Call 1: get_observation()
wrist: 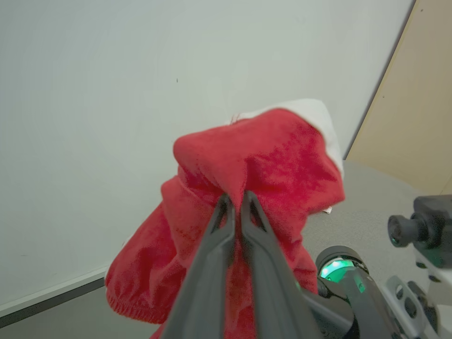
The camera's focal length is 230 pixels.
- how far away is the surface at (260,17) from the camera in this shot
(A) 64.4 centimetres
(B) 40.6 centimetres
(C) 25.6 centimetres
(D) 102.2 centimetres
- A
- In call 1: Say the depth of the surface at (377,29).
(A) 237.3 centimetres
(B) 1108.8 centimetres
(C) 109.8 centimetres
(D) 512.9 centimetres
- C
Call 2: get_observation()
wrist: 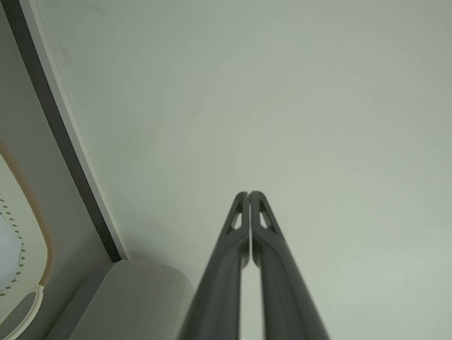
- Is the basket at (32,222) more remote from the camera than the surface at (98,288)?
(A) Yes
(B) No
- B
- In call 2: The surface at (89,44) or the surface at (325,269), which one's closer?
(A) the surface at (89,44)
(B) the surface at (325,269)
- A
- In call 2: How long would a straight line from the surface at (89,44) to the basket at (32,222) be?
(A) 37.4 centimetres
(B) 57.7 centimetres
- A
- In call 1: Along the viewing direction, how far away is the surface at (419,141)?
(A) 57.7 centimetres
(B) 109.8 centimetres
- B
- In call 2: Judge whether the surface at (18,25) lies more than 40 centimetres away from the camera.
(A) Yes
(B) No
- A
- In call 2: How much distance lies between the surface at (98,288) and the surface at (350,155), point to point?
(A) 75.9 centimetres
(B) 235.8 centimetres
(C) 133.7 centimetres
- A
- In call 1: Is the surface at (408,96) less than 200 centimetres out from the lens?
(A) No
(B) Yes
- B
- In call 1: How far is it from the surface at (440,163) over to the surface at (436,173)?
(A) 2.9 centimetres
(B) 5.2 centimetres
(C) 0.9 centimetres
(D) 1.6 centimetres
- B
